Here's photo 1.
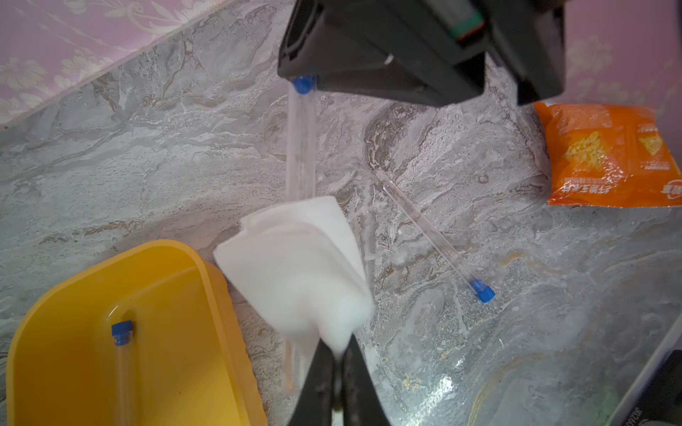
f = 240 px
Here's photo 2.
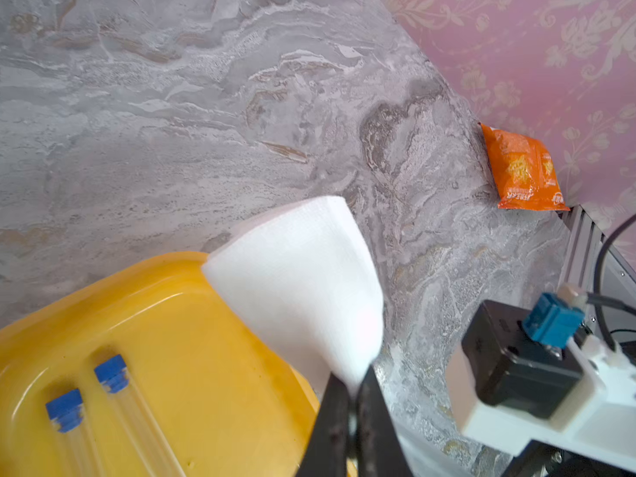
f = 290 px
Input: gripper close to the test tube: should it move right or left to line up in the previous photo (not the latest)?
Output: Right.
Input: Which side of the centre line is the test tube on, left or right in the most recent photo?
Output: Left.
